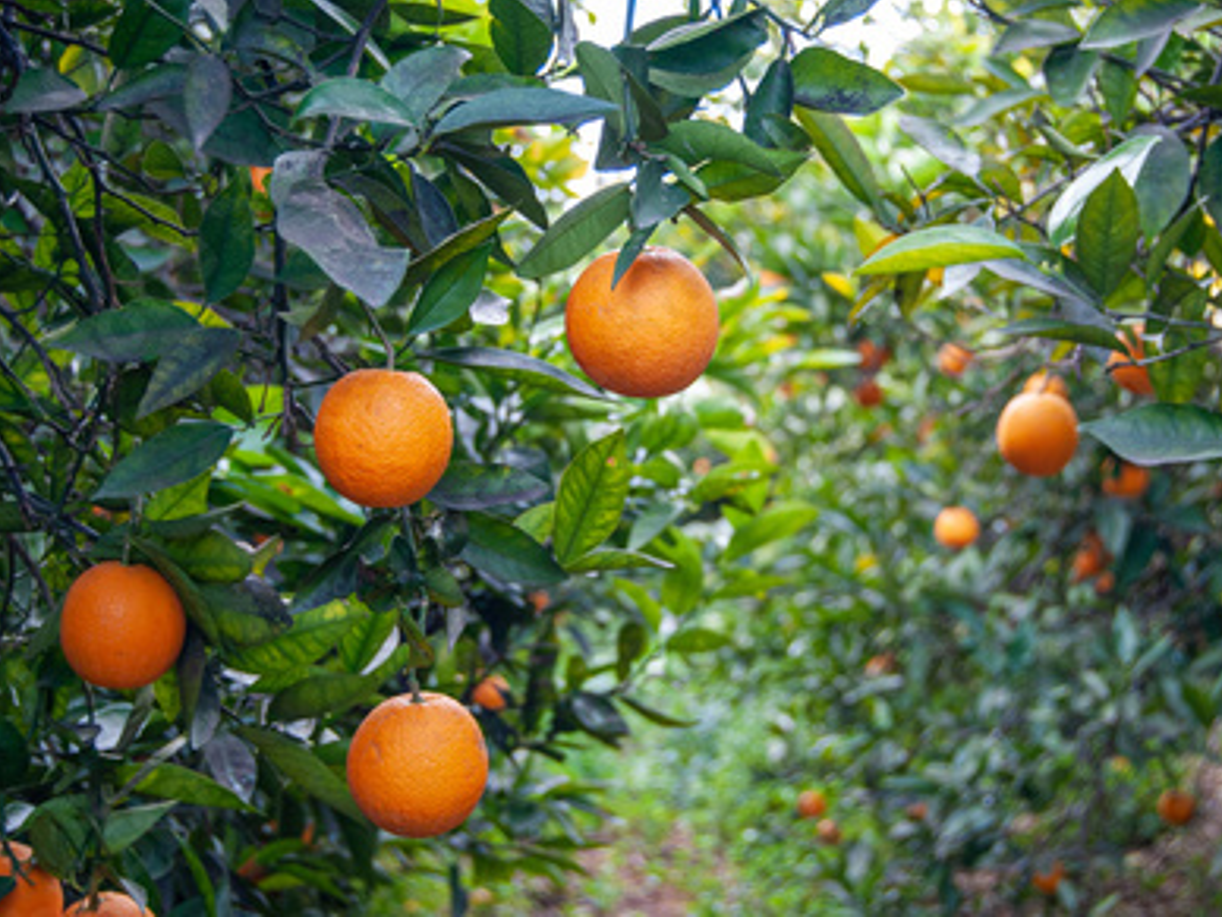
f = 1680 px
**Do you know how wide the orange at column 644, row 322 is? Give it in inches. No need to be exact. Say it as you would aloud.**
Three inches.

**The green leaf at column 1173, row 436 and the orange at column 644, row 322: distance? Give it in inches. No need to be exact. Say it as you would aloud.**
Twelve inches.

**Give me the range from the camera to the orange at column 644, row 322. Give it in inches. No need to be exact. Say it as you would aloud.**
Thirty-three inches.

